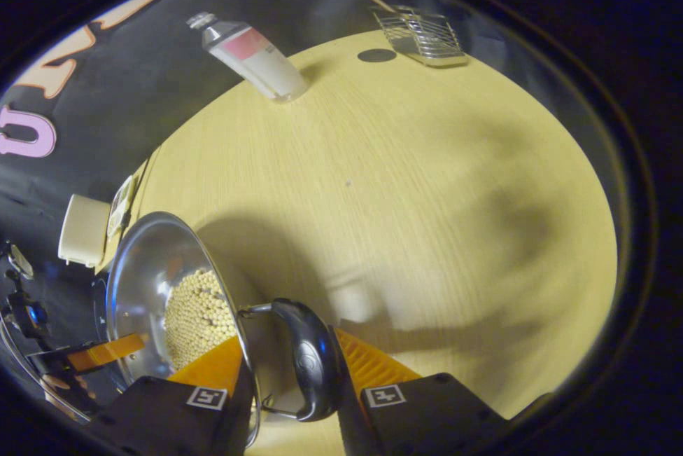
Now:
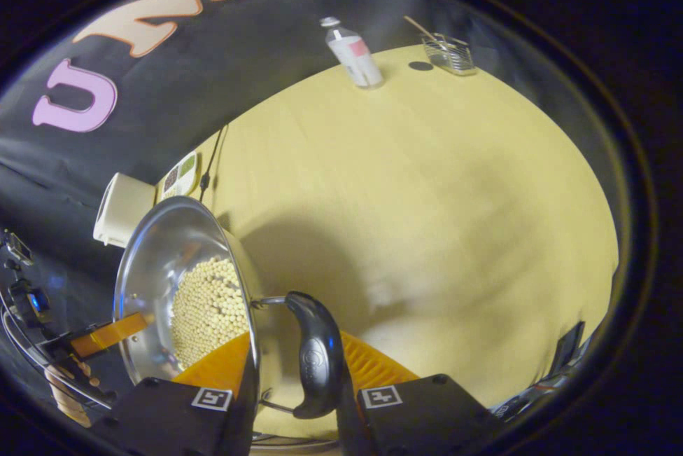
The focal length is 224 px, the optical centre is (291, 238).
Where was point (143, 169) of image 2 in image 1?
[101, 186]
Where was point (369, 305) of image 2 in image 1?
hidden
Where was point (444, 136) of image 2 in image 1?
[351, 195]
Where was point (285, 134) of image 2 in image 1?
[187, 169]
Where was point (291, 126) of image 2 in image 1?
[195, 158]
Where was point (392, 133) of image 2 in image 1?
[275, 184]
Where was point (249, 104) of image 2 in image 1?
[179, 119]
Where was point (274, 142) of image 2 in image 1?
[178, 179]
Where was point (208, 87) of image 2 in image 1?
[133, 109]
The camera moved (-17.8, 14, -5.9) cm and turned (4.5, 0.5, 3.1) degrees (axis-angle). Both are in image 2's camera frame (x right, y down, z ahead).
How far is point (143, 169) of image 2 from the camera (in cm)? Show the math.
Same point in image 1: (101, 186)
Lens distortion: too large to triangulate
Estimated depth ≈ 63.2 cm
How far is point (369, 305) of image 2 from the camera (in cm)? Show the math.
Same point in image 1: hidden, so can't triangulate
Estimated depth ≈ 24.2 cm
